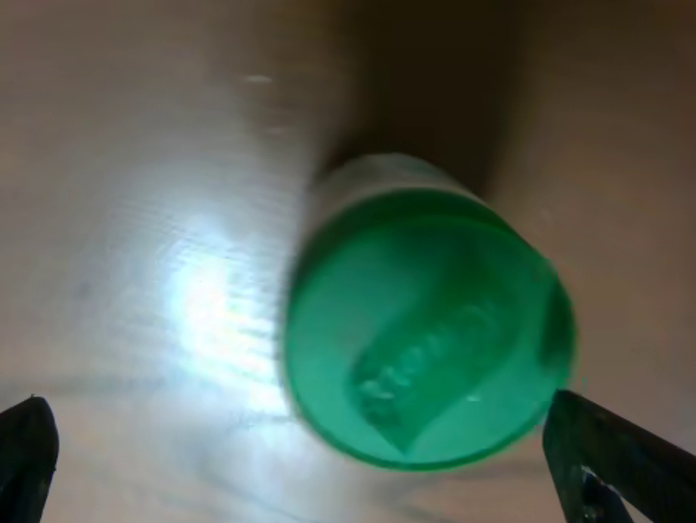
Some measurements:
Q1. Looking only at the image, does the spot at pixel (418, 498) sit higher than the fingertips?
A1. No.

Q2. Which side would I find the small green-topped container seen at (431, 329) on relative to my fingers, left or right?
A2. From what I can see, right.

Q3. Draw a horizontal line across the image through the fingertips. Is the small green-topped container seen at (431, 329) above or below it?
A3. The small green-topped container seen at (431, 329) appears above the fingertips in the image.

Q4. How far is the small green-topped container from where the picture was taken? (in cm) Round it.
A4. The depth is 10 centimetres.

